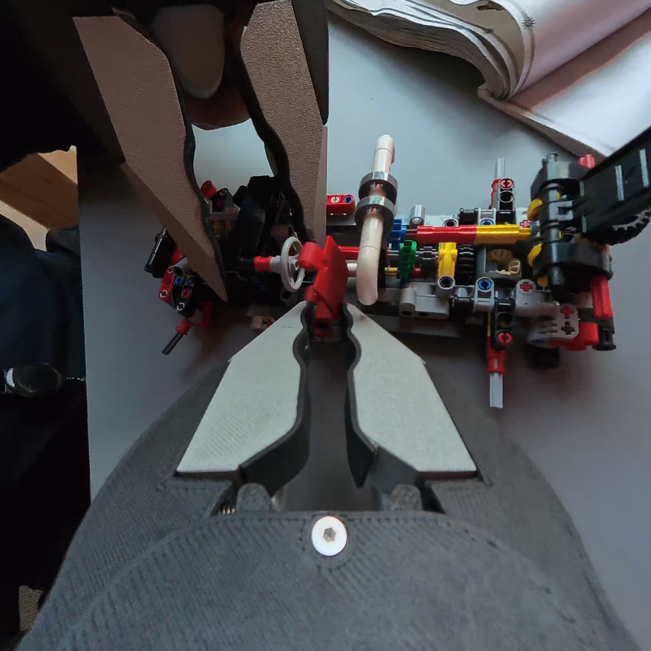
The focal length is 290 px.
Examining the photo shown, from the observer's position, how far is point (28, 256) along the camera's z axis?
0.873 ft

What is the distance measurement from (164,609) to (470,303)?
0.133 meters

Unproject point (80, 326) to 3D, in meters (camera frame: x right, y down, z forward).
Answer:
(-0.222, 0.001, 0.269)

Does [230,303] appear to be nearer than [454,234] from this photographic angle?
No

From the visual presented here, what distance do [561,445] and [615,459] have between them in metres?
0.019

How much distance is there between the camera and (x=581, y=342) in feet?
0.381

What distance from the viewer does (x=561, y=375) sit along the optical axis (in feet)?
0.438

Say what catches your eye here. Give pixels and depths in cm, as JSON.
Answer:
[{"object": "white bent pipe", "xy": [372, 257], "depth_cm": 10.8}, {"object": "multicoloured brick-built vehicle chassis", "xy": [466, 257], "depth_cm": 13.6}, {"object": "black boom", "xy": [629, 181], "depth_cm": 8.9}, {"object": "grey table", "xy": [565, 457], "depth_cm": 12.2}, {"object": "light grey steering wheel", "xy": [291, 268], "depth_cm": 12.9}, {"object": "open booklet", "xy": [546, 41], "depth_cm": 16.8}]

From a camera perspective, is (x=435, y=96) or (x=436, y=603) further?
(x=435, y=96)

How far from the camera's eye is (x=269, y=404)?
79mm

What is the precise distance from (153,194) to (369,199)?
0.275 ft

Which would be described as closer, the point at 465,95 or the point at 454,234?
the point at 454,234

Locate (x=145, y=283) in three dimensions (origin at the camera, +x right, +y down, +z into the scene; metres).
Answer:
(-0.130, -0.030, 0.215)

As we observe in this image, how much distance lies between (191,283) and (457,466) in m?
0.157

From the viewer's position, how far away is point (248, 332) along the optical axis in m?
0.181

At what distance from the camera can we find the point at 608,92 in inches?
6.96

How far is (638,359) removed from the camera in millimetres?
129

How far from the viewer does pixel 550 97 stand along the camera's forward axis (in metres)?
0.186
